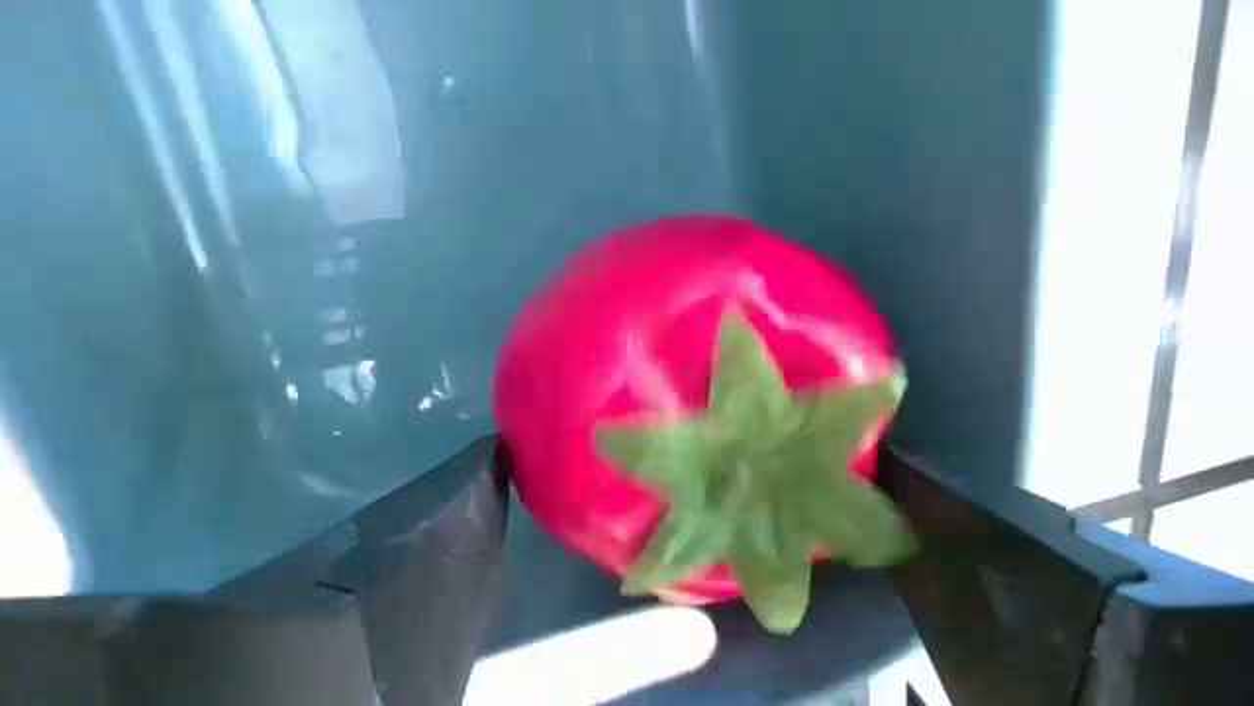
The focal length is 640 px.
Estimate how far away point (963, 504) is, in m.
0.080
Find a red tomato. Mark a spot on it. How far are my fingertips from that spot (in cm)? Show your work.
Where the fingertips would meet: pixel (699, 461), depth ~ 10.9 cm
Red tomato: pixel (702, 383), depth ~ 9.1 cm
Forward = object depth - fingertip depth = 9.1 - 10.9 = -1.8 cm
Right of the fingertips ~ -0.1 cm
Down from the fingertips ~ -1.4 cm
Straight-line distance = sqrt(forward**2 + right**2 + down**2) = sqrt((-1.8)**2 + (-0.1)**2 + (-1.4)**2) = 2.3 cm
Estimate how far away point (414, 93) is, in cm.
13.5
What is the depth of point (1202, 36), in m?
0.190
